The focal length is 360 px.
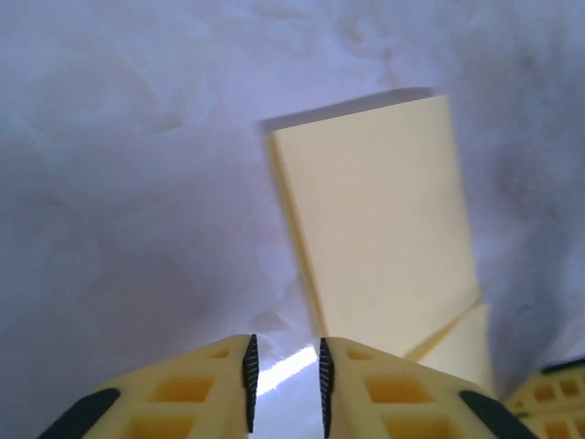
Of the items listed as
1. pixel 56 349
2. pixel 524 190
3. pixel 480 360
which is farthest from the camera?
pixel 524 190

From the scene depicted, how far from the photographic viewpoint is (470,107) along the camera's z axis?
0.188 m

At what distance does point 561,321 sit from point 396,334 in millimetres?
166

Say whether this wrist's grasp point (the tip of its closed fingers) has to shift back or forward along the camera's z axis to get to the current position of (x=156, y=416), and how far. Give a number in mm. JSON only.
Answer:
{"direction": "back", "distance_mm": 35}

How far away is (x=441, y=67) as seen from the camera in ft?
0.575

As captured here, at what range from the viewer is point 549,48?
24.0 cm

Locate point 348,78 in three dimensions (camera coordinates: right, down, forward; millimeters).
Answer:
(25, -57, 143)

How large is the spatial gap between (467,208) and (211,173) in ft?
0.453

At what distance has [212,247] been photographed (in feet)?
0.365

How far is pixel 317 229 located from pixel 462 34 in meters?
0.138

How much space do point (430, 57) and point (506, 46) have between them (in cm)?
7.7

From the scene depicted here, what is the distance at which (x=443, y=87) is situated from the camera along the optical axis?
17.6cm

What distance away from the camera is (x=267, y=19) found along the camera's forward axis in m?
0.123

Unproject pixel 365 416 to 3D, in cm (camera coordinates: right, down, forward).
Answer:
(1.3, 3.1, 5.7)

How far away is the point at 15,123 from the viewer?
8.5cm

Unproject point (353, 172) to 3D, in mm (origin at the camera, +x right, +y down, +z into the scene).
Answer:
(26, -20, 143)

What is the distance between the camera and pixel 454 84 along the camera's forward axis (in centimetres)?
18.1

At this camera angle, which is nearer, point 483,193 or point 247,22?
point 247,22

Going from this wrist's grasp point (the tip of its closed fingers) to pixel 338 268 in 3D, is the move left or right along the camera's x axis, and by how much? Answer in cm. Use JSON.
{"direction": "right", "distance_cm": 1.9}

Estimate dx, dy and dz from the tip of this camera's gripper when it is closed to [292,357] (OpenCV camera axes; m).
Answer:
(0.001, 0.013, 0.032)

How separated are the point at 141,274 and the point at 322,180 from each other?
7.1cm

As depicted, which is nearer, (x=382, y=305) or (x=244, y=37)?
(x=244, y=37)

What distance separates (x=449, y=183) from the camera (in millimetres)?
176

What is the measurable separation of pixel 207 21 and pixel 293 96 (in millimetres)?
37

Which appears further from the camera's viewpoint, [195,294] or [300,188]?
[300,188]

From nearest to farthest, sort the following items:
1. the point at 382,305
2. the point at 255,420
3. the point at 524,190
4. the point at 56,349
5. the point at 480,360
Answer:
the point at 56,349 → the point at 255,420 → the point at 382,305 → the point at 480,360 → the point at 524,190

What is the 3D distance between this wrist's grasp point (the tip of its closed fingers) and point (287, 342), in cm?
3.2
